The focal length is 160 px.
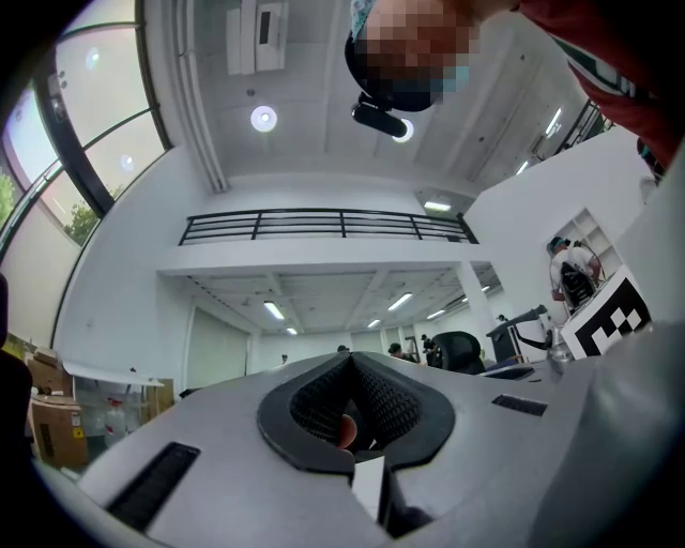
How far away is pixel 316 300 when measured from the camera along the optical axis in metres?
3.65

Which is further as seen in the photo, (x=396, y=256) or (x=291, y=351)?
(x=291, y=351)

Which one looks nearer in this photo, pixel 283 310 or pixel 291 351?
pixel 283 310

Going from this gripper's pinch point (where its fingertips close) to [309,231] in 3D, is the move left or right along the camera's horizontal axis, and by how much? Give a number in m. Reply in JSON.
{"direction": "left", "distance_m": 0.595}

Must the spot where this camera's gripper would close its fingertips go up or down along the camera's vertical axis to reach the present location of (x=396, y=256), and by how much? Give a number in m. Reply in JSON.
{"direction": "up", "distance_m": 0.305}

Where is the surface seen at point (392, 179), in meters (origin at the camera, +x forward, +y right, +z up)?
(3.576, 1.134, 2.310)

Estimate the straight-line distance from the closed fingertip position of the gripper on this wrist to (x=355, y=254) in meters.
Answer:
2.18

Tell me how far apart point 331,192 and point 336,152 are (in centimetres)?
144.9

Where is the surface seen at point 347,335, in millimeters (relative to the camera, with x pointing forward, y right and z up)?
(6432, 52, -2587)

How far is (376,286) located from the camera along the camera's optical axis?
326.2 centimetres

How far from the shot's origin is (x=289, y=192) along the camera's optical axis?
3.13 metres

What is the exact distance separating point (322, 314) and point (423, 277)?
2.86 metres

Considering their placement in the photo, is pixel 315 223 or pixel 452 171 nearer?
pixel 315 223

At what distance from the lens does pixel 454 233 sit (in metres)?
3.36

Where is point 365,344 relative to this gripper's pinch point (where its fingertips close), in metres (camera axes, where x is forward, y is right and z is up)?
(6.476, 0.825, -3.000)

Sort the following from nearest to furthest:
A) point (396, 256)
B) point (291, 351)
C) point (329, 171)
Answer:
1. point (396, 256)
2. point (329, 171)
3. point (291, 351)

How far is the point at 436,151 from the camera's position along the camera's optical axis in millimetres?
3749

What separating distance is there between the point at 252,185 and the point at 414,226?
3.64 m

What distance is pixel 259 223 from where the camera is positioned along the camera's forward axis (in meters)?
2.48

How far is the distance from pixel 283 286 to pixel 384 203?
2749 mm

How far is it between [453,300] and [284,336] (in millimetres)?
6471

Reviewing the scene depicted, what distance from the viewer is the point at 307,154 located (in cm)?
353.0

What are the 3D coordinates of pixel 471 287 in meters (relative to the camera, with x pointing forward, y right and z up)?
(2.391, 2.168, -0.248)

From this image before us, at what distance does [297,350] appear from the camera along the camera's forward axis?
18.941ft

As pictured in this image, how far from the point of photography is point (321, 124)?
2.95 metres

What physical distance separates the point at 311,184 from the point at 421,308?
16.952 feet

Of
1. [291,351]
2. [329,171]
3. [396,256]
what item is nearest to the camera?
[396,256]
